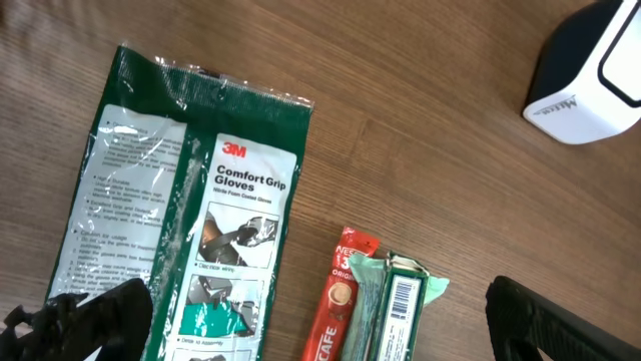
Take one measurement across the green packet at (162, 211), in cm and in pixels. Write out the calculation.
True size ~ 13.3 cm
Edges: (76, 188), (283, 243)
Apparent size = sqrt((283 - 76)**2 + (243 - 188)**2) = 214 px
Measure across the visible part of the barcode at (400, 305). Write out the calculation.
True size ~ 2.2 cm
Edges: (398, 318), (404, 283)
Apparent size = sqrt((404 - 398)**2 + (318 - 283)**2) = 36 px
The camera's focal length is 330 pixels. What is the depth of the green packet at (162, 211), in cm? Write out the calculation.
Distance from the camera = focal length * true size / apparent size = 330 * 13.3 / 214 = 20.5 cm
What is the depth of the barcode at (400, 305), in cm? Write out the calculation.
Distance from the camera = focal length * true size / apparent size = 330 * 2.2 / 36 = 20.2 cm
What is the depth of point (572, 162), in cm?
35.9
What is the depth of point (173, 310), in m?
0.203
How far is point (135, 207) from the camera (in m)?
0.200
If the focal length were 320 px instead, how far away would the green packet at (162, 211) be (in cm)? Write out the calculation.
Distance from the camera = focal length * true size / apparent size = 320 * 13.3 / 214 = 19.9 cm
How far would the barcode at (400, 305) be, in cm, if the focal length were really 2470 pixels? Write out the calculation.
Distance from the camera = focal length * true size / apparent size = 2470 * 2.2 / 36 = 150.9 cm
